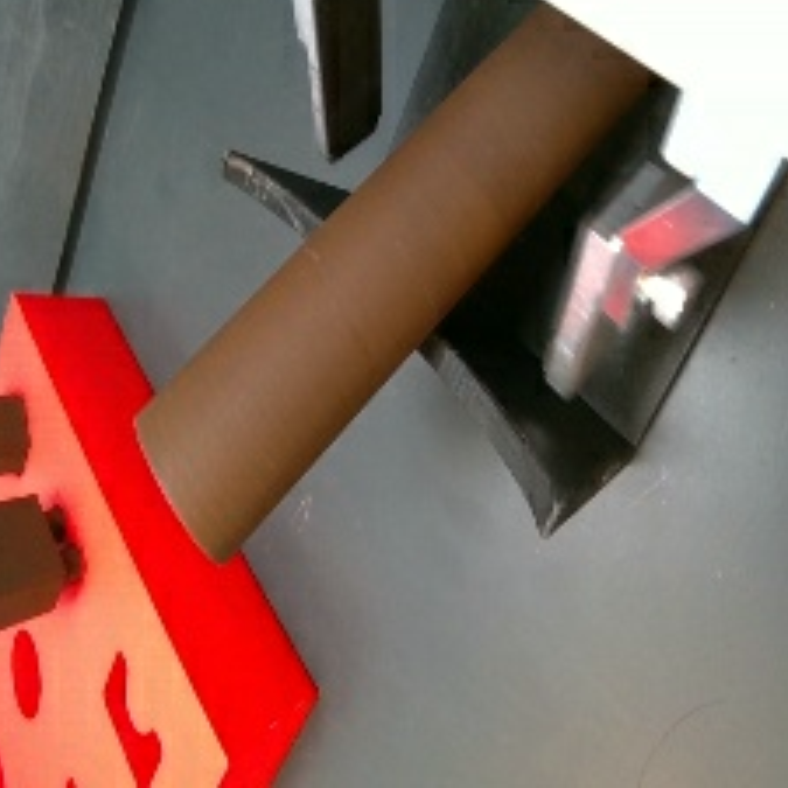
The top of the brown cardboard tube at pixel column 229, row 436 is 11.1 centimetres above the work surface.
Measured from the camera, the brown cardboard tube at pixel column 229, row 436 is 11.6 centimetres away.
